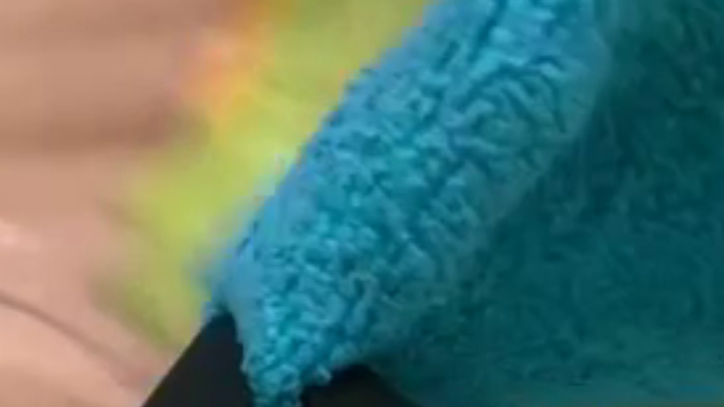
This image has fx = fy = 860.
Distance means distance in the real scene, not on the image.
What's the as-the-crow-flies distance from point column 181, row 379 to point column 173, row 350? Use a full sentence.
Taking depth into account, point column 181, row 379 and point column 173, row 350 are 22.5 cm apart.
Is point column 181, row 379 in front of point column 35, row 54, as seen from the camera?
yes
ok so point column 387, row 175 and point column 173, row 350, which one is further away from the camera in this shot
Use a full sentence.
Seen from the camera, of point column 387, row 175 and point column 173, row 350 the further one is point column 173, row 350.
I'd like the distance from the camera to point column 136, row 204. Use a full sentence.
The range from the camera to point column 136, row 204 is 30.9 cm.
